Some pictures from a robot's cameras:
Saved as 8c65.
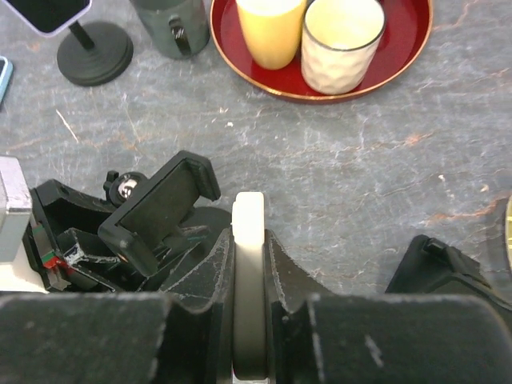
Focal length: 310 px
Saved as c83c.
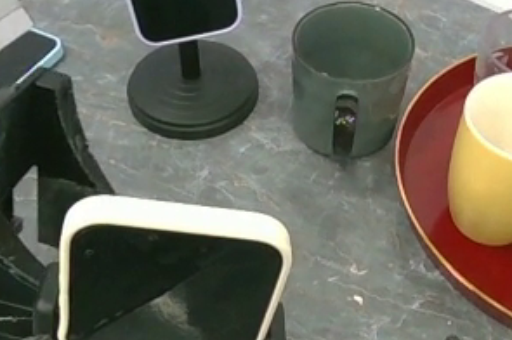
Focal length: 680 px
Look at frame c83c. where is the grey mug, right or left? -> Right.
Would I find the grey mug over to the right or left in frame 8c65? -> Left.
